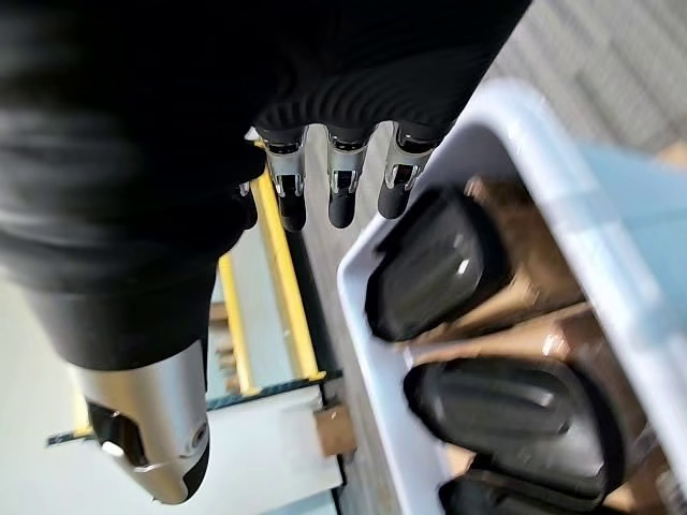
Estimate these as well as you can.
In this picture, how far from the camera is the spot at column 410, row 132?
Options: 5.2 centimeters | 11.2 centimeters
11.2 centimeters

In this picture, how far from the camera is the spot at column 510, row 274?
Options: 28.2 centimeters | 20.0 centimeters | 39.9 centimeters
28.2 centimeters

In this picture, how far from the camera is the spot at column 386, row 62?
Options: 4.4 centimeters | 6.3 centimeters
6.3 centimeters

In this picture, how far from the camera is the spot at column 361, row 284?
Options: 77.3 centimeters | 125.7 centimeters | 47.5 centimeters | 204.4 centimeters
47.5 centimeters

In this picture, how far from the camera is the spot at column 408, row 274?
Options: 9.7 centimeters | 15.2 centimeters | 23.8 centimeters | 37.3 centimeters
37.3 centimeters

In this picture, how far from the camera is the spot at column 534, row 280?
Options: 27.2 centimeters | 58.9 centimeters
27.2 centimeters

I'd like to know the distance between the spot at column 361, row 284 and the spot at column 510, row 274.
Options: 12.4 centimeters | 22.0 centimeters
22.0 centimeters

